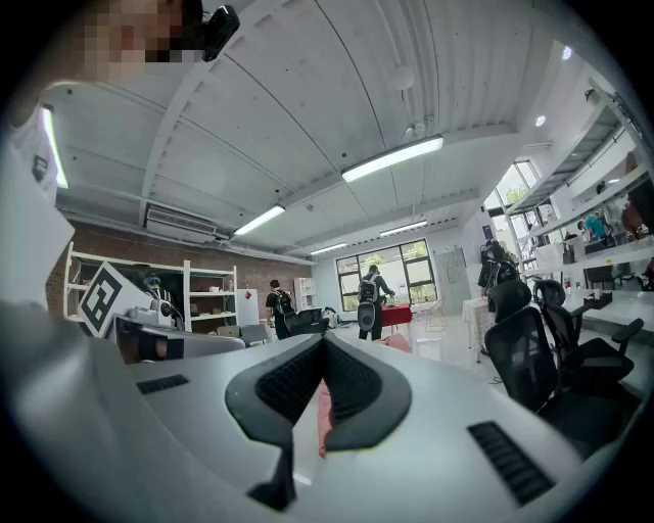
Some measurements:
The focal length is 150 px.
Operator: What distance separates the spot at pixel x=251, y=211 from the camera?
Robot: 108.7 in
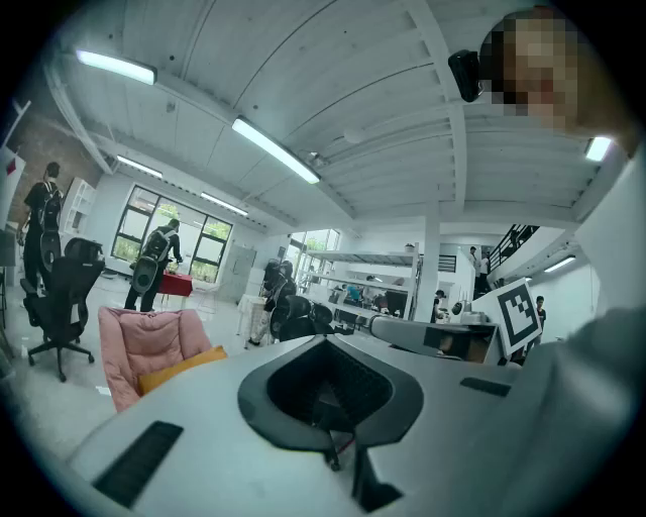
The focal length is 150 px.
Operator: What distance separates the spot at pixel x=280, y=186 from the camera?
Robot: 108.3 in
